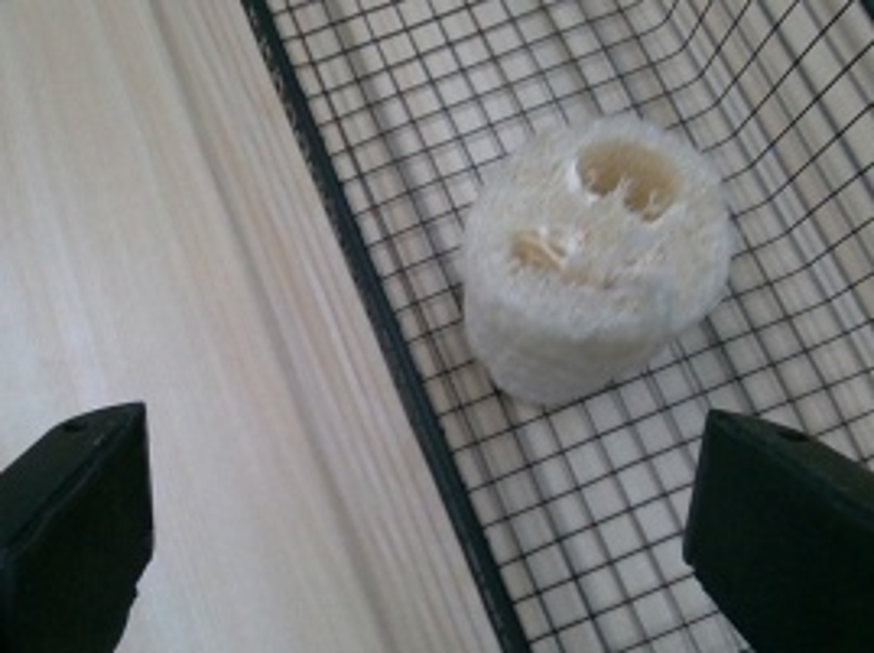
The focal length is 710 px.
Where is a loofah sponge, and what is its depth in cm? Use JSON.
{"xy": [596, 248], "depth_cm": 16.3}
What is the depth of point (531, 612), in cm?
22.5
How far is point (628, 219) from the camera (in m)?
0.164
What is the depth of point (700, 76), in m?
0.256
